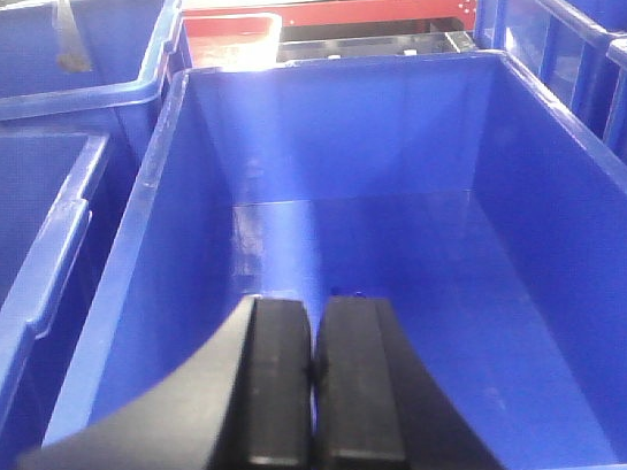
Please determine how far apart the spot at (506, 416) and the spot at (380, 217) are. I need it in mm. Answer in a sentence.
The direct distance between the spot at (506, 416) and the spot at (380, 217) works out to 268 mm.
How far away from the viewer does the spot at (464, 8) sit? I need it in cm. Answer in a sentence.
From the lens, the spot at (464, 8) is about 137.9 cm away.
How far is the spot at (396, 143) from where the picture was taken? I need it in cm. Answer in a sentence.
In camera coordinates, the spot at (396, 143) has a depth of 64.1 cm.
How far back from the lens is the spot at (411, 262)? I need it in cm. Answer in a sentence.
Looking through the camera, the spot at (411, 262) is about 58.9 cm away.
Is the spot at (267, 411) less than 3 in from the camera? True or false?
False
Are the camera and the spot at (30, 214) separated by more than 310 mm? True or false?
True
